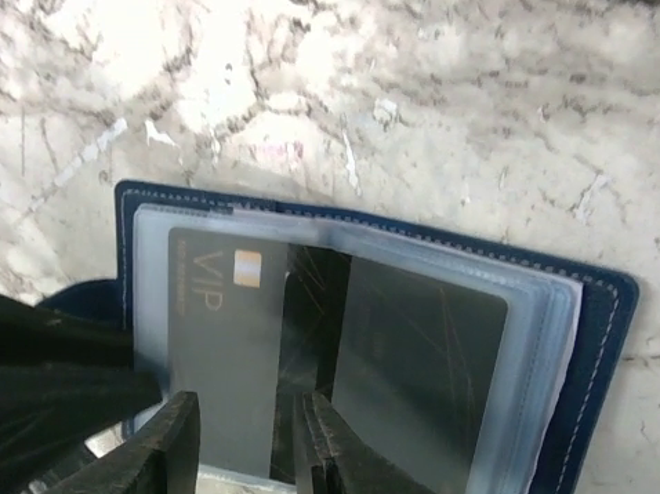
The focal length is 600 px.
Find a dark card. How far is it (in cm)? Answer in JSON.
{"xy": [228, 269], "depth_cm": 18.3}
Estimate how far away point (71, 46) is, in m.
0.246
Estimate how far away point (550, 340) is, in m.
0.141
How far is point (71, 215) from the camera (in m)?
0.278
